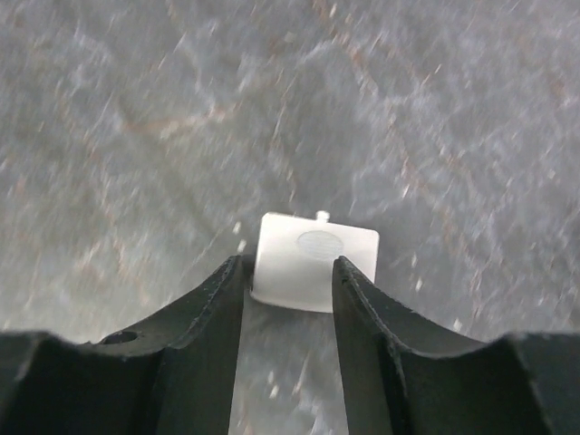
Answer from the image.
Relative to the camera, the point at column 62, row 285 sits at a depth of 5.7 inches.
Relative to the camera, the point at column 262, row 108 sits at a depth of 6.1 inches.
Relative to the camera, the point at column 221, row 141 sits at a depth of 6.0 inches.
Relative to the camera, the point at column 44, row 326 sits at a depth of 5.6 inches.
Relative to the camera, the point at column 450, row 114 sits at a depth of 6.6 inches.
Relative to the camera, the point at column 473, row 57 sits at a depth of 6.7 inches.
